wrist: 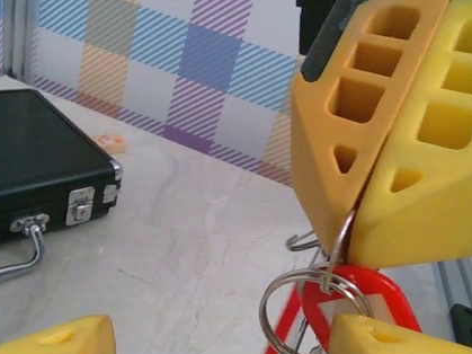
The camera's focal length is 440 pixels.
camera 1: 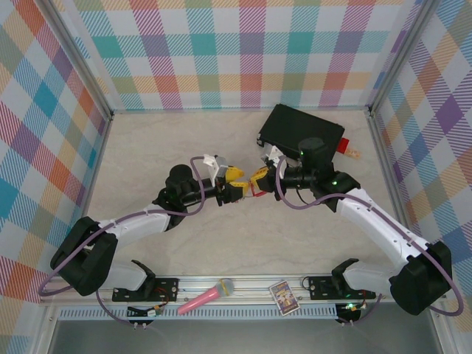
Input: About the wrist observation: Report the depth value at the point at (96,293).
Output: 0.384 m from the camera.
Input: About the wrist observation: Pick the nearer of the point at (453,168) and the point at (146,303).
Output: The nearer one is the point at (453,168).
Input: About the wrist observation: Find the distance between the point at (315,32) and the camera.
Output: Roughly 0.152 m from the viewpoint.
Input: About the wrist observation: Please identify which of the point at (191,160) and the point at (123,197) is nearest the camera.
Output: The point at (123,197), I think.
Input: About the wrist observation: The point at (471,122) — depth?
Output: The depth is 0.090 m.
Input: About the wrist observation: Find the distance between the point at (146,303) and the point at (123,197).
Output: My estimate is 0.163 m.
